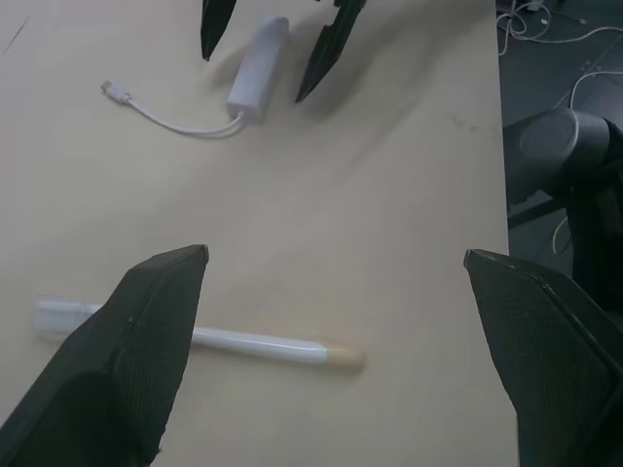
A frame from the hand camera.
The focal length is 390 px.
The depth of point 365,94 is 288 mm.
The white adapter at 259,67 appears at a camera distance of 297 mm.
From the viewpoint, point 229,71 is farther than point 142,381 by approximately 239 mm.
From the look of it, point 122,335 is 60 mm from the camera.
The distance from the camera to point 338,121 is 279 mm.
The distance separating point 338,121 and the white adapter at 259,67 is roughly 79 mm.
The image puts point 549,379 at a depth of 68 mm.
